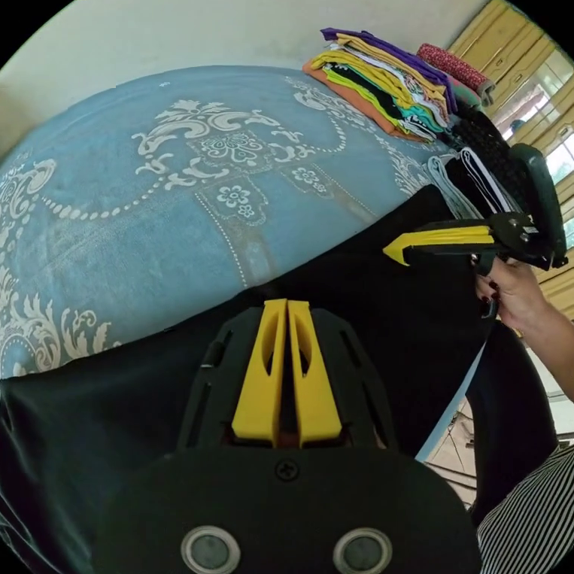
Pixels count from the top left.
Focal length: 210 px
1. For this photo, is the spot at pixel (131, 354) or the spot at pixel (181, 314) closer to the camera?
[a] the spot at pixel (131, 354)
[b] the spot at pixel (181, 314)
a
2. How far is the spot at pixel (246, 166) to the spot at pixel (188, 270)?
[a] 3.7 inches
[b] 6.0 inches
[c] 9.5 inches
[d] 15.2 inches
c
3. How far from the camera would you say the spot at pixel (188, 270) is?
[a] 19.8 inches
[b] 10.8 inches
b
4. How far apart, point to point, are the spot at pixel (98, 323) and the spot at pixel (131, 354)?
[a] 0.8 inches
[b] 3.2 inches
[c] 1.6 inches
[d] 0.4 inches
b
5. If you measured straight from the spot at pixel (244, 278) to the spot at pixel (181, 314) with a ruler, what would you get?
[a] 3.8 inches
[b] 7.9 inches
a
6. What's the camera's distance to the spot at pixel (98, 323)?
[a] 8.4 inches
[b] 17.8 inches
a
